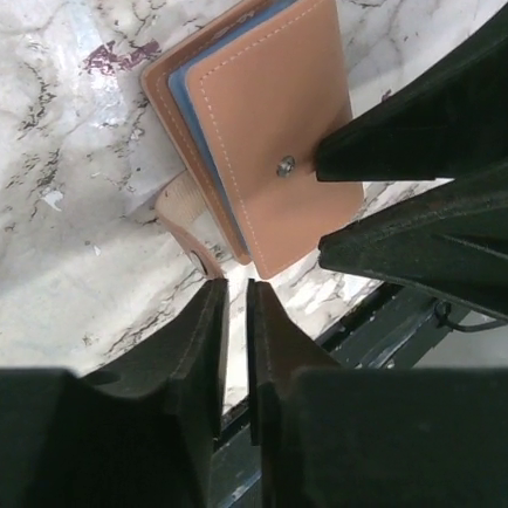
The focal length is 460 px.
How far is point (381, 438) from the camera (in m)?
0.031
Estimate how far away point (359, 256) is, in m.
0.143
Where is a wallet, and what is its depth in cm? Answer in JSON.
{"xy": [248, 93], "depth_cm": 14.9}
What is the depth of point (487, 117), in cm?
15.8
